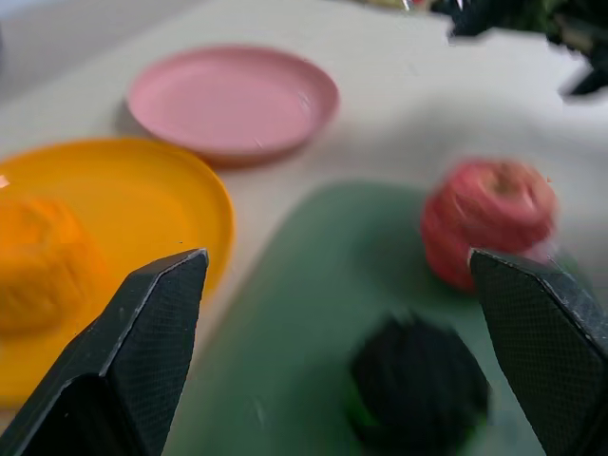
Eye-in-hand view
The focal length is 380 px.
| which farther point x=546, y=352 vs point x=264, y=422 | Point x=264, y=422. |
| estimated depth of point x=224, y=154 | 0.29 m. |
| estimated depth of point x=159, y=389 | 0.07 m. |
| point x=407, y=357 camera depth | 0.14 m. |
